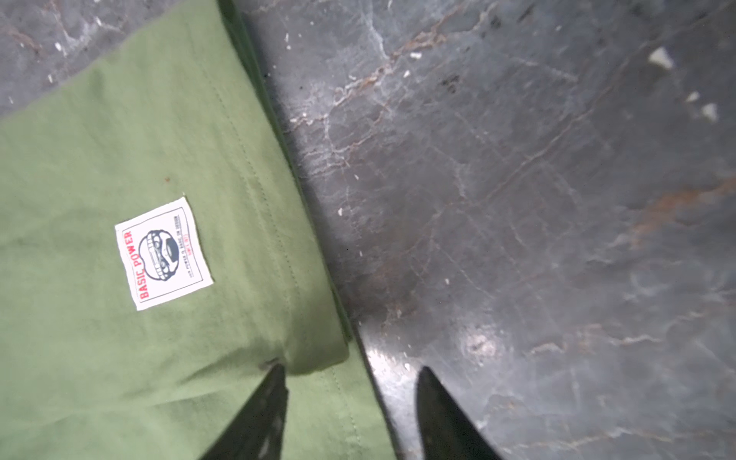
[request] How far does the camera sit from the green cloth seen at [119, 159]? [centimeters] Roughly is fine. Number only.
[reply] 12
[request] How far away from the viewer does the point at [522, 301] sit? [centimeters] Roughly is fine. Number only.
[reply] 11
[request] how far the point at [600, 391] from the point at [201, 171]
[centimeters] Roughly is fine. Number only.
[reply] 19
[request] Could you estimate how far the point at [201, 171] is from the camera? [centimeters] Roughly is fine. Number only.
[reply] 11
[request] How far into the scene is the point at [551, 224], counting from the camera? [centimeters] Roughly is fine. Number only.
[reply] 10
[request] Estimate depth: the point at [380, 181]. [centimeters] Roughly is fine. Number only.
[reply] 11
